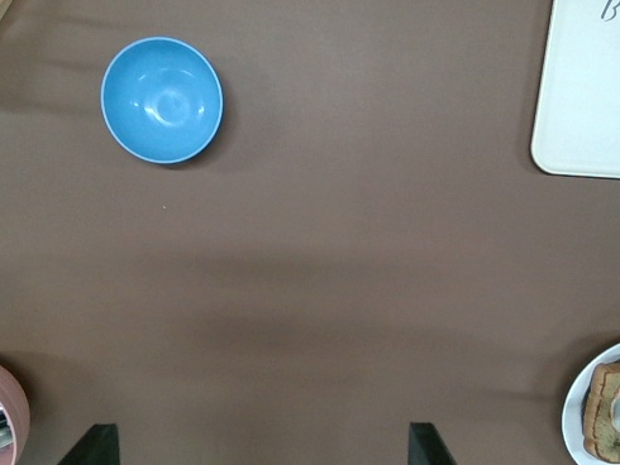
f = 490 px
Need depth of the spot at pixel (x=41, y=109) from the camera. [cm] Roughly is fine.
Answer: 58 cm
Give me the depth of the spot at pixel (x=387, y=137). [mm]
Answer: 595 mm
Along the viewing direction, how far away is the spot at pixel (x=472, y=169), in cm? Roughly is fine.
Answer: 60 cm
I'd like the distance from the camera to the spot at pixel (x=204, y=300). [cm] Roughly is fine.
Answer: 63 cm
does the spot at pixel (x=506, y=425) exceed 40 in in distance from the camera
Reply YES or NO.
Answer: NO
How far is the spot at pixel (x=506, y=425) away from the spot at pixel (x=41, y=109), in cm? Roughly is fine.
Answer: 73 cm
